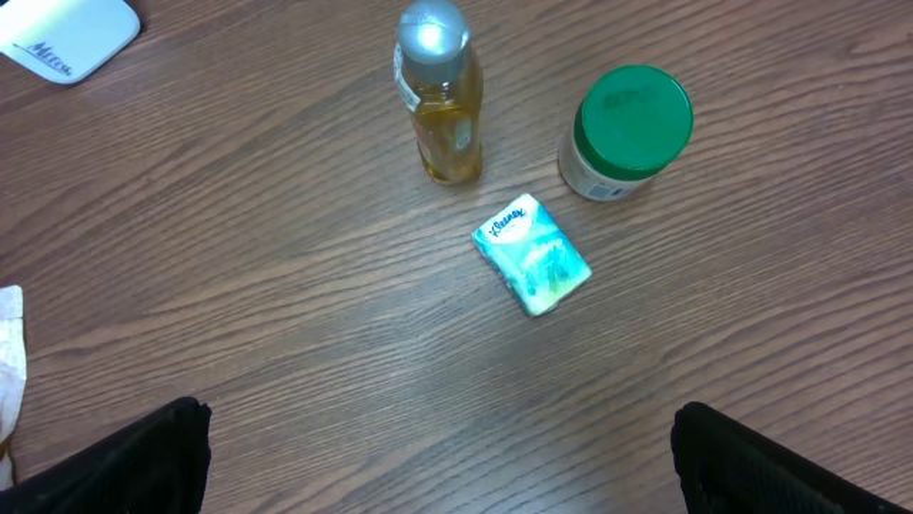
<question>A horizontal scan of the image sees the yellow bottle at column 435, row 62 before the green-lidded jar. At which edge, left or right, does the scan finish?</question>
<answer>right</answer>
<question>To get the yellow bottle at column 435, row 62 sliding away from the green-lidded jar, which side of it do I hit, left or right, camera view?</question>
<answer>right</answer>
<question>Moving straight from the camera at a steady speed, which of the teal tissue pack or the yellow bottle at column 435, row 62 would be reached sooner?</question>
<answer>the yellow bottle</answer>
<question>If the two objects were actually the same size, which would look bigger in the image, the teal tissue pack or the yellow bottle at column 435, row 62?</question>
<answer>the yellow bottle</answer>
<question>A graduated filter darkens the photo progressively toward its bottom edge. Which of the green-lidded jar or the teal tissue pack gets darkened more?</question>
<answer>the teal tissue pack</answer>
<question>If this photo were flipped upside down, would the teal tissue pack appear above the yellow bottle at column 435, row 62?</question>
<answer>yes</answer>
